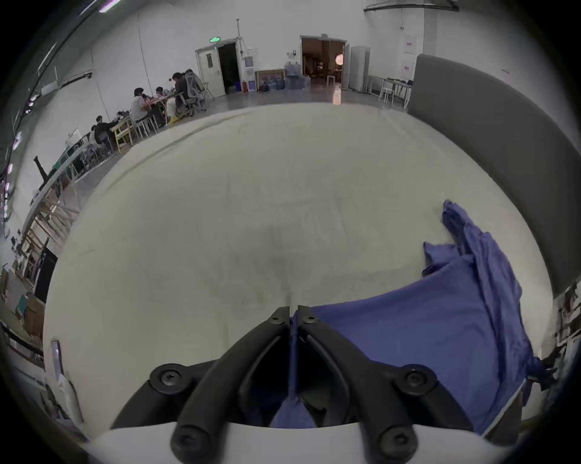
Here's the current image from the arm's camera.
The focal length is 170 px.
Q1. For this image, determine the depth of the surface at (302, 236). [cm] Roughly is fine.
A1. roughly 26 cm

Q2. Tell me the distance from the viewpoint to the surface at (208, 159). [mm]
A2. roughly 428 mm

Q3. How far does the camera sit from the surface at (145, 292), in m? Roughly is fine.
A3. roughly 0.20 m

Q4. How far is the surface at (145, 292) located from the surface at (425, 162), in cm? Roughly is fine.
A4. roughly 77 cm

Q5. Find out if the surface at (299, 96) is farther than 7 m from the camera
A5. no

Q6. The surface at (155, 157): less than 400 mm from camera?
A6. no

